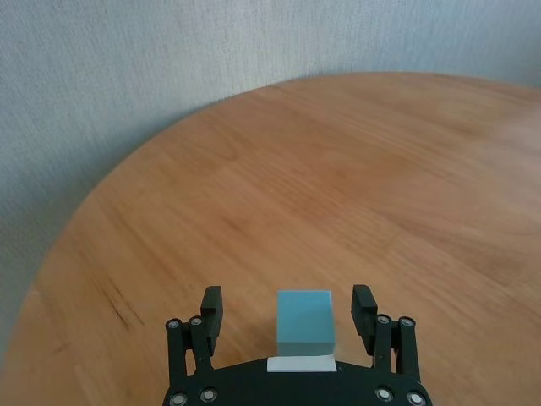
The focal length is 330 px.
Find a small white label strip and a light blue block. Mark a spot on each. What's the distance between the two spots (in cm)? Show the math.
Small white label strip: pixel (322, 363), depth ≈ 11.4 cm
Light blue block: pixel (305, 329), depth ≈ 16.9 cm
Offset across the image ≈ 0.9 cm
Depth offset = 16.9 − 11.4 = 5.5 cm
Total distance = √(offset across the image² + depth offset²) = √(0.9² + 5.5²) = 5.6 cm
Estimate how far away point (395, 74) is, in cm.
44.9
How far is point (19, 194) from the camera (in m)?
0.38
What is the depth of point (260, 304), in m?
0.21
